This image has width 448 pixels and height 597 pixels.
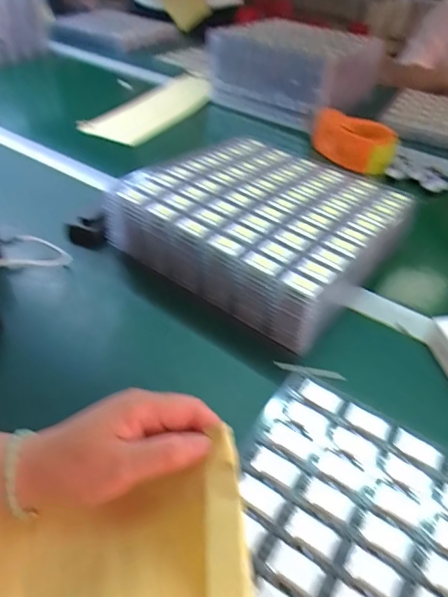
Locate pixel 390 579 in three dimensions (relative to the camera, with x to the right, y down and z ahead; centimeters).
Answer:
(10.7, 17.9, 28.2)

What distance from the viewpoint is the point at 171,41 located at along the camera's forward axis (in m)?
1.38

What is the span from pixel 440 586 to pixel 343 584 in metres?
0.06

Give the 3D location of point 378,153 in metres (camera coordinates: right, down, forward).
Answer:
(0.260, -0.244, 0.743)

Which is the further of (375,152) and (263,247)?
(375,152)

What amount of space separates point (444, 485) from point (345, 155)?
0.60 m

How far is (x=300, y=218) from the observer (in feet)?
1.55

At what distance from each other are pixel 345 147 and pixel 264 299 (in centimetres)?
47.5

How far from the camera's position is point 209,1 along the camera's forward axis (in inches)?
52.05

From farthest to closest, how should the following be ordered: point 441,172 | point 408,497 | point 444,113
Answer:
point 444,113 > point 441,172 > point 408,497

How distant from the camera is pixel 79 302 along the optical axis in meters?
0.47

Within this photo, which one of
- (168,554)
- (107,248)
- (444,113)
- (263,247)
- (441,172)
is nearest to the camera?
(168,554)

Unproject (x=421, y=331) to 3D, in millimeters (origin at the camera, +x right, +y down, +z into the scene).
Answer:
(204, 34, 454)

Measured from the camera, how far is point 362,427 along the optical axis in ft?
1.19

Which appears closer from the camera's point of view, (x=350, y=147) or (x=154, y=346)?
(x=154, y=346)

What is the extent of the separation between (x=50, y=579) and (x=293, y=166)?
1.663 feet

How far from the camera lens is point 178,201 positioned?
0.48 meters

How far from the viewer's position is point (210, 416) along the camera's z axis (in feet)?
0.95

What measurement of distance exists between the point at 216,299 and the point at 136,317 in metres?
0.09

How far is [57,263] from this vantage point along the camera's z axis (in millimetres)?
462

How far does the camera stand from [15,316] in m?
0.43

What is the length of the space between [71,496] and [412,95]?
40.83 inches
